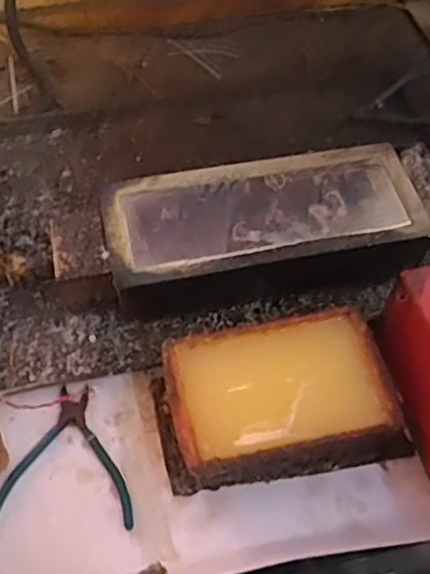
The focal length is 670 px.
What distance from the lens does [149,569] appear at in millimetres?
574

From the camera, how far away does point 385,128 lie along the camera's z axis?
0.896m

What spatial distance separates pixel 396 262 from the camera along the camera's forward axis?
72.0cm

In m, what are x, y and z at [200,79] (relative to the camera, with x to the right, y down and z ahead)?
(-0.021, -0.307, 0.972)

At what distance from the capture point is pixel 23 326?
710mm

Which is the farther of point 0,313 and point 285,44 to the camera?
point 285,44

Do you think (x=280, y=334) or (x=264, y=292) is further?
(x=264, y=292)

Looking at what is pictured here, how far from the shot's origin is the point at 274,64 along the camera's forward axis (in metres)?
1.008

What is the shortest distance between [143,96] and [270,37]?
0.816ft

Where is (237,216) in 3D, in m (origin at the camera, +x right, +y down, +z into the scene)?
(0.024, -0.074, 0.702)

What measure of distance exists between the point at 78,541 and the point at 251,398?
19.7cm

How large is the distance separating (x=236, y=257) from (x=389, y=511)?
275 millimetres

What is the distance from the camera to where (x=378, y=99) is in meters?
0.924

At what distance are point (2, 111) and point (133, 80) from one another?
0.631 ft

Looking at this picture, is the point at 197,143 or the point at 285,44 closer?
the point at 197,143

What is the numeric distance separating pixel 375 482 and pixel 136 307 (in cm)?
29.7

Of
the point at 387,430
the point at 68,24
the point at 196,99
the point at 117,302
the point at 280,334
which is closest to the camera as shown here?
the point at 387,430

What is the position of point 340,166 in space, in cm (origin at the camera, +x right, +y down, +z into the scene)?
(14.2, -13.6, 74.8)

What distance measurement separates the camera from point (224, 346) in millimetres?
637

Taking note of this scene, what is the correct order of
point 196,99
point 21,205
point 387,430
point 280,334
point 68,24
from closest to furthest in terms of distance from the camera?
point 387,430
point 280,334
point 21,205
point 196,99
point 68,24

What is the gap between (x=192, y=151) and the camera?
2.824ft

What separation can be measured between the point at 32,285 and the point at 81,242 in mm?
92

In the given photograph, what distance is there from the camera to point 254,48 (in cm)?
102.2
